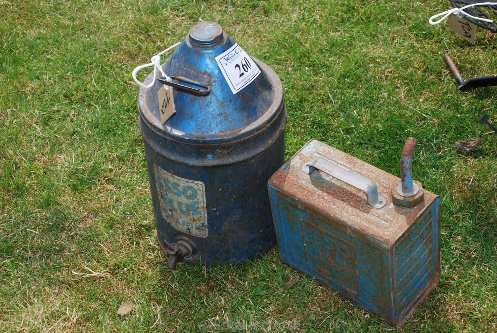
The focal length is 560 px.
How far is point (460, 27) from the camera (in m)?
2.943
